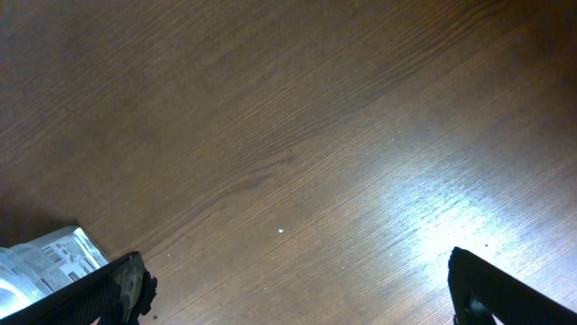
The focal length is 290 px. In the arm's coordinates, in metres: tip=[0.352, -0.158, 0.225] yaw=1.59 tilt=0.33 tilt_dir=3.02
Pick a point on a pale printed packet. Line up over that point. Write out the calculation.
Pale printed packet: pixel (45, 257)
Spot straight below the gripper: (276, 171)
Offset right in the picture ≈ -0.208 m
Offset up in the picture ≈ -0.070 m
Picture right, in the arm's axes = (cos(yaw), sin(yaw)) = (cos(1.59), sin(1.59)) = (-0.019, 1.000)
Picture up, in the arm's axes = (-sin(yaw), cos(yaw)) = (-1.000, -0.019)
Move = offset right · picture right + offset up · picture up = -0.208 · (-0.019, 1.000) + (-0.070) · (-1.000, -0.019) = (0.074, -0.207) m
Goal = tip + move = (0.352, -0.158) + (0.074, -0.207) = (0.426, -0.365) m
Length of the move = √(0.074² + (-0.207)²) = 0.220 m
Already lined up (within 0.02 m)? 0.220 ≥ 0.02, so no
